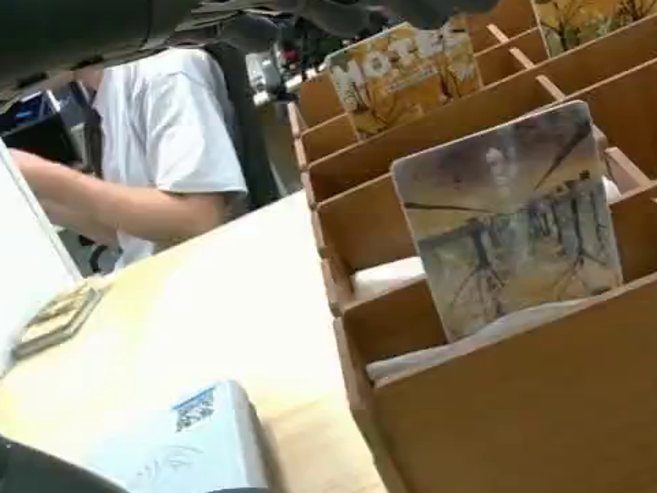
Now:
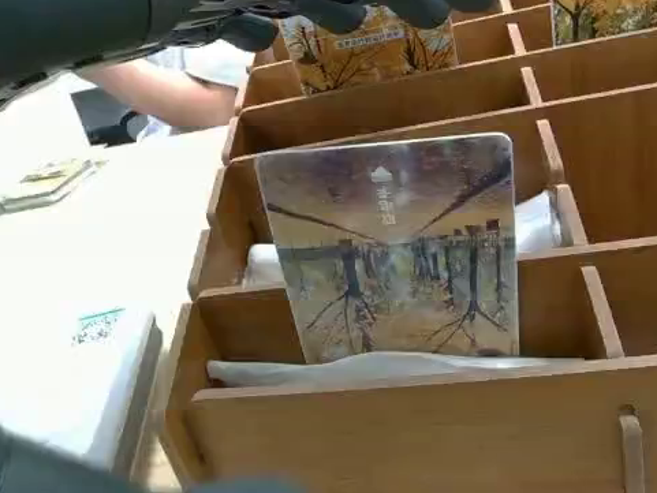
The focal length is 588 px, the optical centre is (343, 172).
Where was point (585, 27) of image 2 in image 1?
[571, 39]
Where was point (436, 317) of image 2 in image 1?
[554, 268]
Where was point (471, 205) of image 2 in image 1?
[565, 163]
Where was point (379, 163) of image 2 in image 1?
[490, 145]
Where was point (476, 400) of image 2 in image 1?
[616, 313]
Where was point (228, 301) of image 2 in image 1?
[372, 305]
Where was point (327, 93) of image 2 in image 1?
[380, 134]
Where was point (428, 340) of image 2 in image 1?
[550, 292]
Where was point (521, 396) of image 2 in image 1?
[650, 299]
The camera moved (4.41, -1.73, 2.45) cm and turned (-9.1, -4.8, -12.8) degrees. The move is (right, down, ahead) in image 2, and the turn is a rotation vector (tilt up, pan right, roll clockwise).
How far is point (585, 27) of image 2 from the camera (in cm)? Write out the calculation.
Same point in image 1: (571, 39)
Lens distortion: small
With the camera's turn undone = (571, 39) rotated by (9.1, 4.8, 12.8) degrees = (678, -5)
Shift in x = 678 - 585 = 93 px
Pixels from centre = 678 - 343 = 335 px
Depth = (focal length · move right - pixels from centre · move ahead) / shift = (588 · 4.41 - 335 · 2.45) / 93 = (2593.08 - 820.75) / 93 = 1772.33 / 93 = 19.1 cm
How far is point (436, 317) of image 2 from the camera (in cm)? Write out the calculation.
Same point in image 1: (554, 268)
Lens distortion: small
With the camera's turn undone = (554, 268) rotated by (9.1, 4.8, 12.8) degrees = (589, 226)
Shift in x = 589 - 436 = 153 px
Pixels from centre = 589 - 343 = 246 px
Depth = (focal length · move right - pixels from centre · move ahead) / shift = (588 · 4.41 - 246 · 2.45) / 153 = (2593.08 - 602.7) / 153 = 1990.38 / 153 = 13.0 cm
